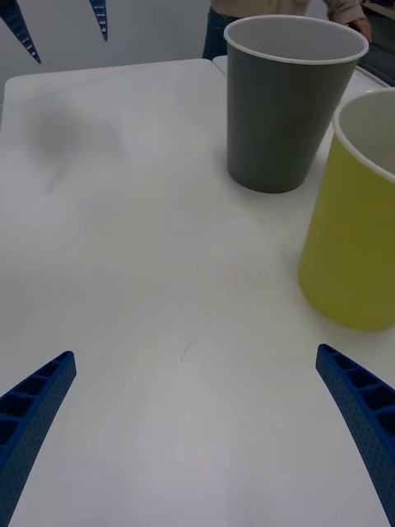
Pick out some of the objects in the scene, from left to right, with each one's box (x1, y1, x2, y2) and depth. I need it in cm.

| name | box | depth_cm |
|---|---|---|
| dark gray paper cup | [225, 15, 369, 193] | 42.0 |
| yellow-green paper cup | [299, 89, 395, 331] | 35.3 |

